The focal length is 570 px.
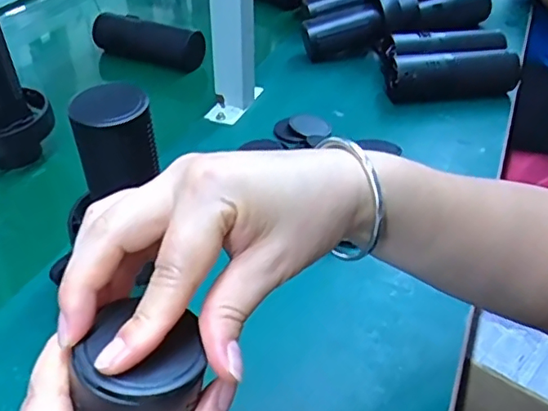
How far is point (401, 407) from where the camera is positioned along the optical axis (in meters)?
0.401

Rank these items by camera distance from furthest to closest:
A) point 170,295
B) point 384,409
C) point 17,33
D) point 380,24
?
point 17,33 → point 380,24 → point 384,409 → point 170,295

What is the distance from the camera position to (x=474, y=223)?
1.052 ft

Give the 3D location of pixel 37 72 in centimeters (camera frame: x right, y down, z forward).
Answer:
(-95.6, -54.0, 231.5)

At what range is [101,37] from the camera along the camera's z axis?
843mm

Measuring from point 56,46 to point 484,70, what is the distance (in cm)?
200.8

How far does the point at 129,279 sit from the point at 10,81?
412 millimetres

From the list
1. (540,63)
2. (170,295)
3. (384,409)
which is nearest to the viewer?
(170,295)

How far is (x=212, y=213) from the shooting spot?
0.220 m

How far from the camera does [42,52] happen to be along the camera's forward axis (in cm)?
229.9

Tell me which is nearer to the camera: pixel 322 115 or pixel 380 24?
pixel 322 115

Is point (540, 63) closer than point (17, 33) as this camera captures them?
Yes

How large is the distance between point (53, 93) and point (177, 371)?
2384mm

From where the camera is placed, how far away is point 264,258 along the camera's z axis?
23.7 centimetres

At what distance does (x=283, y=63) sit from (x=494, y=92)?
0.945 ft

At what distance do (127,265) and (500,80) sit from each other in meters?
0.605

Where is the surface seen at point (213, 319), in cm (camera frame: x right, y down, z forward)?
(-2.4, 4.6, 23.2)

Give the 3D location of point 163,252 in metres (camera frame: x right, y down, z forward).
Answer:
(-0.043, 0.018, 0.223)

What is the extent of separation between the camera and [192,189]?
0.731ft

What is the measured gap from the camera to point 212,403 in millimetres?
241

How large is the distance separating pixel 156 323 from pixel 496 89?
0.630m

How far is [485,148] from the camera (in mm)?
643

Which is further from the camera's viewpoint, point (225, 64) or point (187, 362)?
point (225, 64)
